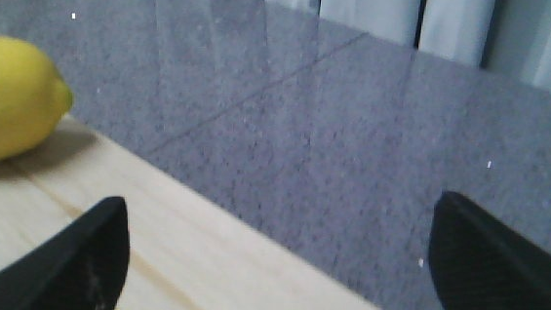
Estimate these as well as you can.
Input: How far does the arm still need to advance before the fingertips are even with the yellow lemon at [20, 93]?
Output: 13.0 cm
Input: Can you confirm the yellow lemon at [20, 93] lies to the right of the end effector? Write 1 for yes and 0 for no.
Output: 0
